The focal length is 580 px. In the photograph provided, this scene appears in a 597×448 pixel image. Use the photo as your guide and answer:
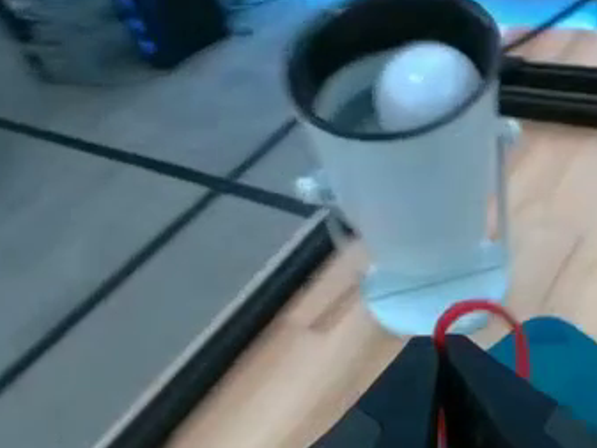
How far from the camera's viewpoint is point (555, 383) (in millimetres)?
291

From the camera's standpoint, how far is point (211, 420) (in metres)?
0.39

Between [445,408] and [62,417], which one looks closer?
[445,408]

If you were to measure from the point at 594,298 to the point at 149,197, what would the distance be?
2.19 metres

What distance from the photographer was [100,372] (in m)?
1.73

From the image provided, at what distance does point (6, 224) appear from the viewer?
2.60 m

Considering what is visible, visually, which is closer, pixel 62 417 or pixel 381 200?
pixel 381 200

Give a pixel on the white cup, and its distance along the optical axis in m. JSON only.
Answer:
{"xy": [403, 149], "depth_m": 0.257}

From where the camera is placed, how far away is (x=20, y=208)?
2.66m

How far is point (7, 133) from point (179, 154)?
1.28m

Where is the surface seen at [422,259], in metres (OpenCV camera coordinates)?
(0.080, 0.023, 0.359)

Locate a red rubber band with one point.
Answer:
(480,332)

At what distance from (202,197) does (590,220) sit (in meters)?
1.95

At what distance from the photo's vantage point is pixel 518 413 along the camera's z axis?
0.07 meters

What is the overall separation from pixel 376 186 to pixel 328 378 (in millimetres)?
153

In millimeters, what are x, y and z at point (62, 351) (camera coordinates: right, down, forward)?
(-706, 394, 1858)

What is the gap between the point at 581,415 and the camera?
0.29 m

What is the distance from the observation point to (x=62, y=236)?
2380mm

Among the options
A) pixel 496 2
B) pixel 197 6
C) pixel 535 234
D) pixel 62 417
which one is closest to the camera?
pixel 535 234
